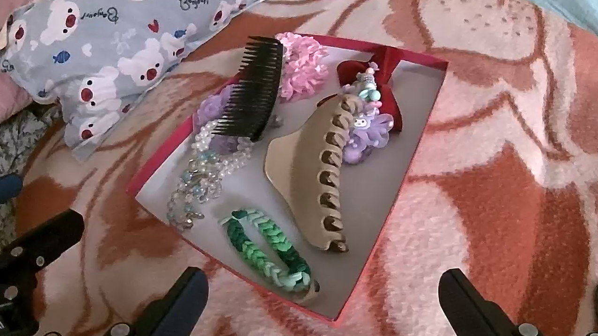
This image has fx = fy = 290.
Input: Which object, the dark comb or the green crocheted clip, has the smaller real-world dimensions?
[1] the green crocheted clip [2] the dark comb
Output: 1
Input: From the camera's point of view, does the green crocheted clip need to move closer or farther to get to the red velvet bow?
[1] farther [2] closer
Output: 1
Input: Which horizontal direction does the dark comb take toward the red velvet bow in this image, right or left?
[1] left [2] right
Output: 2
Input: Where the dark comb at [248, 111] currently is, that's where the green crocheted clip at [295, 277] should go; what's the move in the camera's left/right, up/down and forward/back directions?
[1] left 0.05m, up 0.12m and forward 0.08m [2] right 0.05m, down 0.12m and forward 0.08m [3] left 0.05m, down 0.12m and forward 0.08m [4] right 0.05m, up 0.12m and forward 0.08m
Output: 1
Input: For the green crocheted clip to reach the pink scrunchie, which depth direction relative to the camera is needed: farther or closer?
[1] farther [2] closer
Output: 1
